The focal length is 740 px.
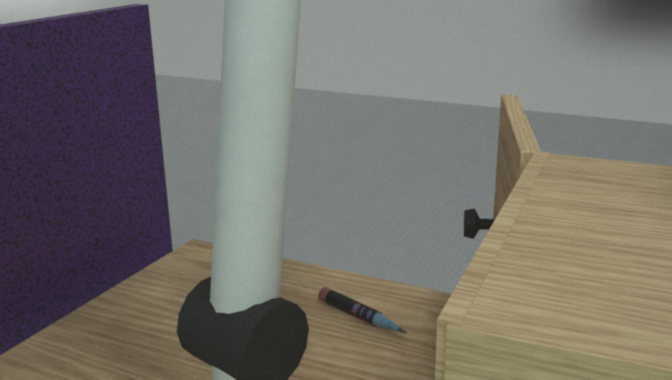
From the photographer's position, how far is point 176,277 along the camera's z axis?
82.4 cm

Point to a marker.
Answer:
(357, 309)

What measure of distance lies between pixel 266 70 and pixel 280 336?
17.9 centimetres

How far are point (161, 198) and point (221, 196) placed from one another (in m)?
0.468

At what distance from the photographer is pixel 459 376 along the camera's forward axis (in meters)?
0.288

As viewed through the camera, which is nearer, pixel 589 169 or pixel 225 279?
pixel 589 169

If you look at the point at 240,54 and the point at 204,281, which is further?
the point at 204,281

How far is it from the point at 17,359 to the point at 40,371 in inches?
1.40

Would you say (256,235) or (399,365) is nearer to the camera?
(256,235)

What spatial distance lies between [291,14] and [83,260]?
481 mm

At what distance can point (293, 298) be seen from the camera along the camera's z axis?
2.537ft

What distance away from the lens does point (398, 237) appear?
9.693 feet

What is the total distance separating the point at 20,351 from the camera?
686mm

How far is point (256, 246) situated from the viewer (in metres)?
0.482

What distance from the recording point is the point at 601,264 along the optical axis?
1.085ft

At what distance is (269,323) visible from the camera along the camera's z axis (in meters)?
0.488

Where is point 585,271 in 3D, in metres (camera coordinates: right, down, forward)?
(0.110, 0.036, 0.325)

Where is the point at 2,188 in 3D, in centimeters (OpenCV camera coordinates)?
(-32.1, -0.2, 70.9)
